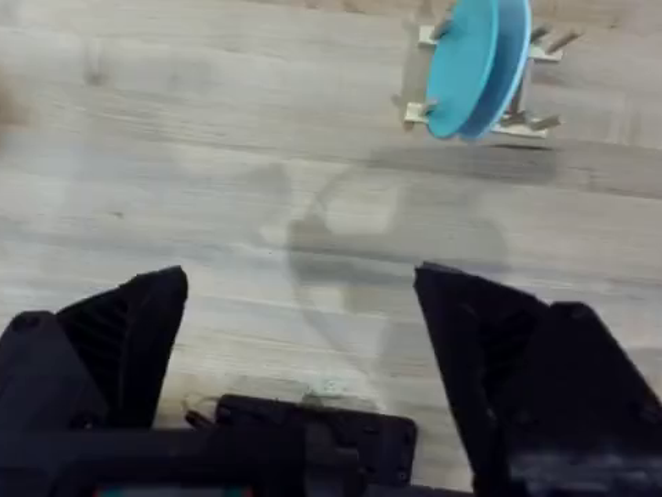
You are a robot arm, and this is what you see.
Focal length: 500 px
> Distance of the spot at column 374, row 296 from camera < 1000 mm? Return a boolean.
True
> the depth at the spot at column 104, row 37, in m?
0.462 m
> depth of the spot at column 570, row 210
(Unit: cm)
48.9 cm
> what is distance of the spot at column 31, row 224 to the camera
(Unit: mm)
484 mm
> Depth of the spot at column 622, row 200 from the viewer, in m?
0.489 m
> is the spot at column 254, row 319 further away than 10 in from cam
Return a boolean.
True
